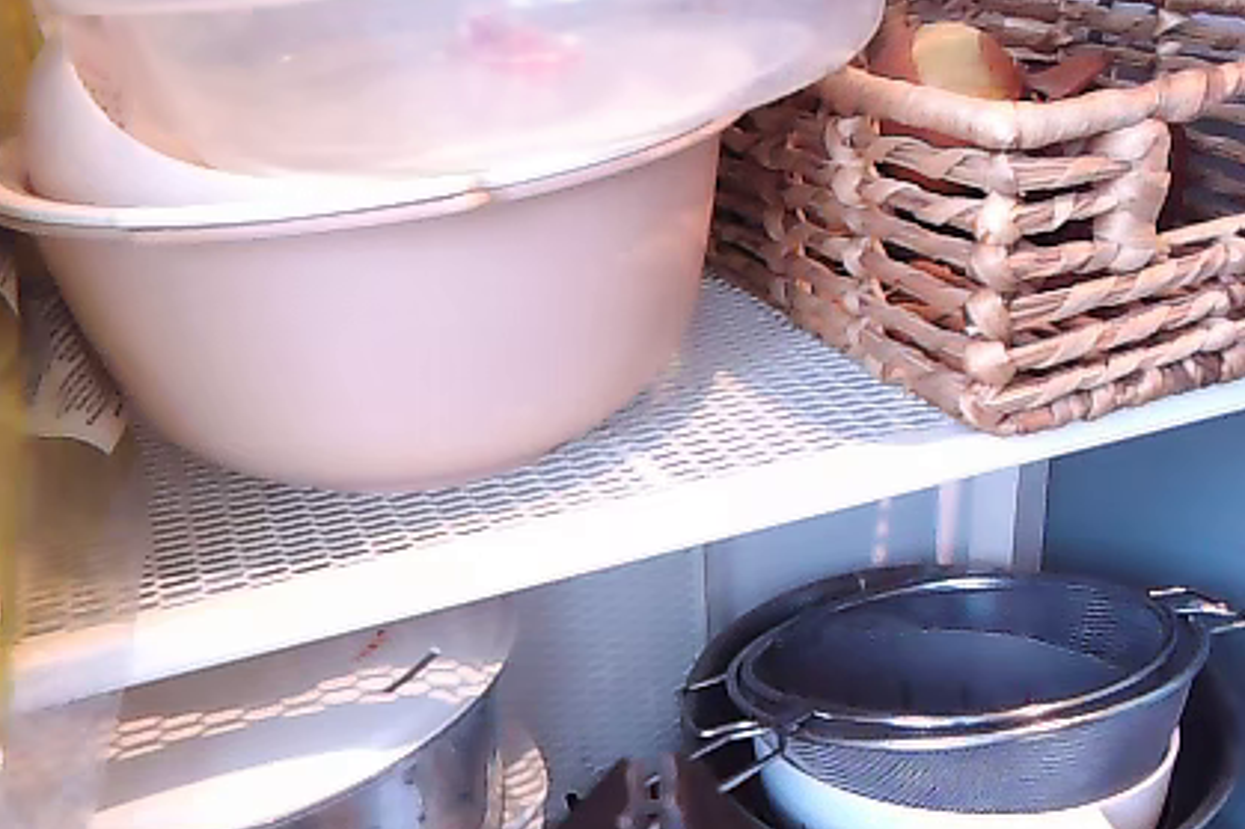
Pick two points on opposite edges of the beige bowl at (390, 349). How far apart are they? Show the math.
True span ~ 19.5 cm
Edge pixels: (82, 323), (694, 304)
Span in pixels = sqrt((694 - 82)**2 + (323 - 304)**2) = 612 px
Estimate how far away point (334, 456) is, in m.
0.415
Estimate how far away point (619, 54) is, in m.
0.365
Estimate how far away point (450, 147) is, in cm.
35.4
